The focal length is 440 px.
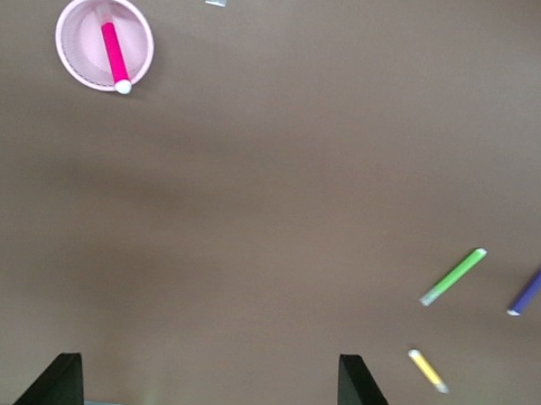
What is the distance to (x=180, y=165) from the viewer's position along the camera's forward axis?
0.571 metres

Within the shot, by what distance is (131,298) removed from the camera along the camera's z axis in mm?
630

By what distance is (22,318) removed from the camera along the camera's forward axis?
0.602 metres

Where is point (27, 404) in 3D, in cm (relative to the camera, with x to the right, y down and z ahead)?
(-6.6, 5.5, 11.2)

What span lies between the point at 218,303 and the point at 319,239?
0.184 metres

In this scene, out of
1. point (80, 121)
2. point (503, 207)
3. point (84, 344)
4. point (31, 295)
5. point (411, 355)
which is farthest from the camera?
point (411, 355)

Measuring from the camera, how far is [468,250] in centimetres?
74.2

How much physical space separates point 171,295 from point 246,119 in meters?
0.286

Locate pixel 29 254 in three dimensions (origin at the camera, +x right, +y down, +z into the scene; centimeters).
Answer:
(-32.8, 7.1, 56.7)

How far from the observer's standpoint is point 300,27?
0.540m

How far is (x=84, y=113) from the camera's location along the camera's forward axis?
20.34 inches

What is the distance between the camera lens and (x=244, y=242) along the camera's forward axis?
63.8cm

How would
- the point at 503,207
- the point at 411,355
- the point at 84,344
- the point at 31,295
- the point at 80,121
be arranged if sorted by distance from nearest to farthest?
the point at 80,121 < the point at 31,295 < the point at 84,344 < the point at 503,207 < the point at 411,355

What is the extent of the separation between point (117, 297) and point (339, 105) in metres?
0.419

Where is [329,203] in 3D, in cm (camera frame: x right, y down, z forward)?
(8.6, 0.1, 64.6)

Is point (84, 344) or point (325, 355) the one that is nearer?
point (84, 344)

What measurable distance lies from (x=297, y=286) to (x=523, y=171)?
0.398 metres

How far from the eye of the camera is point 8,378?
63.5cm

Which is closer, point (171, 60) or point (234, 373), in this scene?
point (171, 60)

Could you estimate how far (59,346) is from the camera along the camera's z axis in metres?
0.633

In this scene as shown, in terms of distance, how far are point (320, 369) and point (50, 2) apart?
0.689 m

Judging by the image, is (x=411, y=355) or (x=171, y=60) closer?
(x=171, y=60)

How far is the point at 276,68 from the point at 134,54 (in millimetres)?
175
